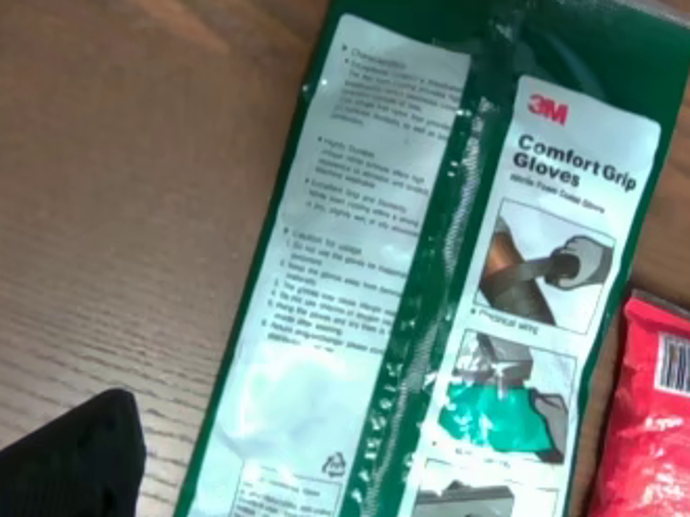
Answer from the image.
The straight-line distance between the gripper tips and the green package at (x=492, y=91) is 16.9 cm.
